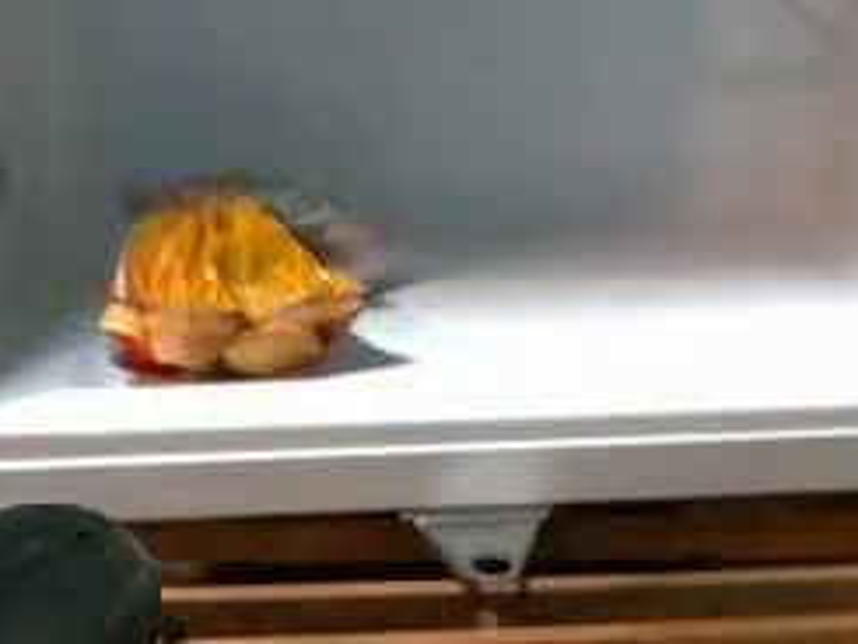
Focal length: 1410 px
Could you estimate the x, y, z coordinates of the yellow-orange packet relative to the camera? I'd like them in meters, and the axes are x right, y down, z forward.

[-0.088, -0.048, 0.458]

